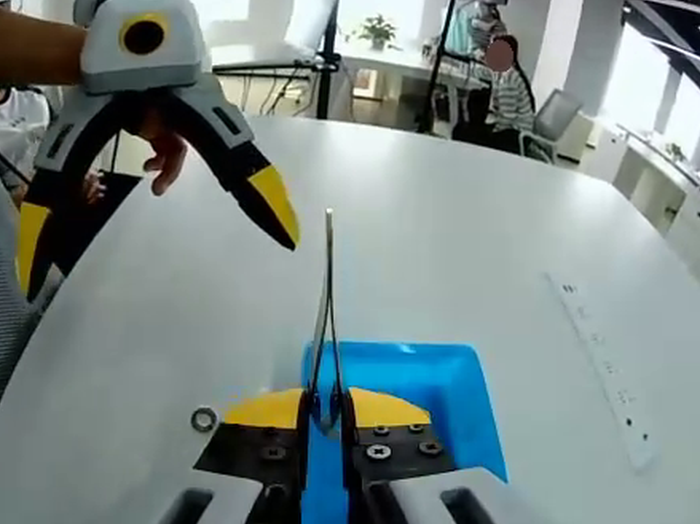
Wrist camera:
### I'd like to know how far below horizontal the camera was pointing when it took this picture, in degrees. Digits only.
41

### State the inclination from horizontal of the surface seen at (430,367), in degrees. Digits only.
80

